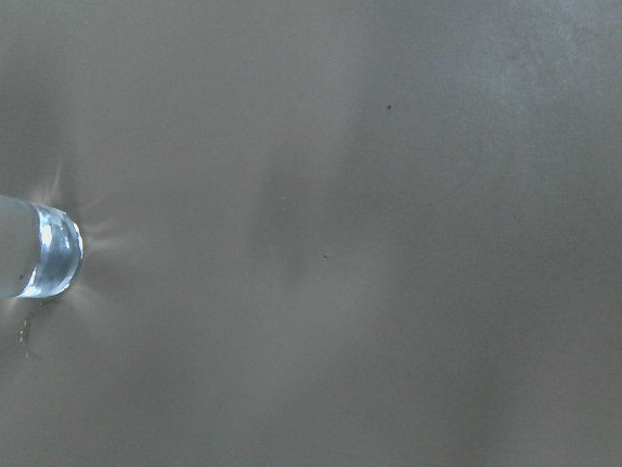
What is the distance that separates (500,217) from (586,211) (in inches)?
1.74

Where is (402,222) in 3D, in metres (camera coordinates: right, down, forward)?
(0.053, -0.006, 0.288)

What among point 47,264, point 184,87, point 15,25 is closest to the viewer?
point 47,264

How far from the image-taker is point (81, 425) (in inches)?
12.47

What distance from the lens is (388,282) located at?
287 millimetres

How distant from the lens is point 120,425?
31.2 centimetres

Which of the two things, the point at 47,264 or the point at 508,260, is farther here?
the point at 47,264

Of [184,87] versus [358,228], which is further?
[184,87]

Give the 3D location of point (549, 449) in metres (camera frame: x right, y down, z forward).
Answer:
(0.126, 0.113, 0.262)

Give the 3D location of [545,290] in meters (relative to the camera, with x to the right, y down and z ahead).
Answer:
(0.126, 0.031, 0.270)

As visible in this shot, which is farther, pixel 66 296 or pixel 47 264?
pixel 66 296

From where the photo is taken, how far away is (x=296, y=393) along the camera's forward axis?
0.956ft

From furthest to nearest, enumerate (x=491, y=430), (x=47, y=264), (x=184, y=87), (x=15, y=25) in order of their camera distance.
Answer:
(x=15, y=25)
(x=184, y=87)
(x=47, y=264)
(x=491, y=430)

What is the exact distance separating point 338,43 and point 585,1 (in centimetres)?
13.9

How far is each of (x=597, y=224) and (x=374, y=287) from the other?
4.87 inches

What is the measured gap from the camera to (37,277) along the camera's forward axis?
29.6 cm

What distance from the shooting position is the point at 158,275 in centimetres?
31.5

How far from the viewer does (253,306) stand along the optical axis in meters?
0.301

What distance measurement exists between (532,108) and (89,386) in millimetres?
315

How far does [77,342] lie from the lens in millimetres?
322

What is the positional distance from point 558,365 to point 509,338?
1.09 inches

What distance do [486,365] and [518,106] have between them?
0.475 feet

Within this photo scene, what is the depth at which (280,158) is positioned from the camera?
30.6 centimetres
